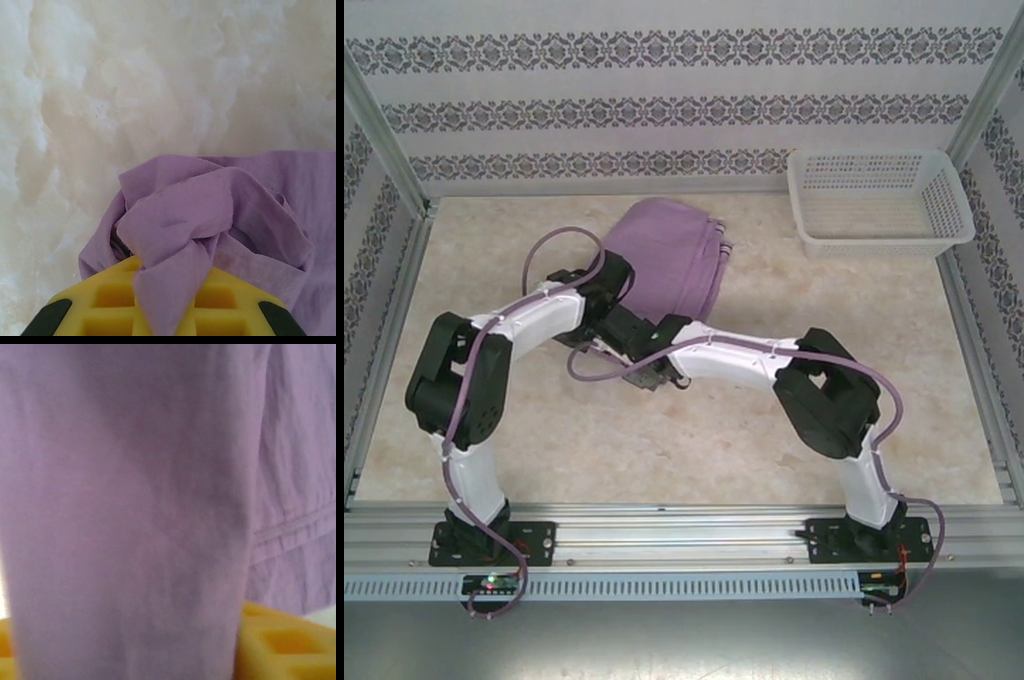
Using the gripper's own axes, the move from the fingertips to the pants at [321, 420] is 0.086 metres to the right, 0.039 metres up and 0.084 metres forward.
